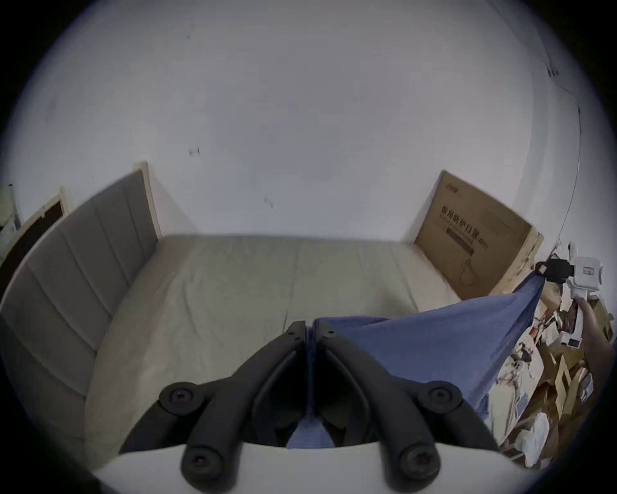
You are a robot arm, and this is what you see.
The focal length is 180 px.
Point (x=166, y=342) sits 363 millimeters from the camera.
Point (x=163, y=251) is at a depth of 665 millimeters.
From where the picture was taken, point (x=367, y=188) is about 826 millimeters away.
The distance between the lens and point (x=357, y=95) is 559 millimeters.
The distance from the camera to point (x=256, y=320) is 496 millimeters.
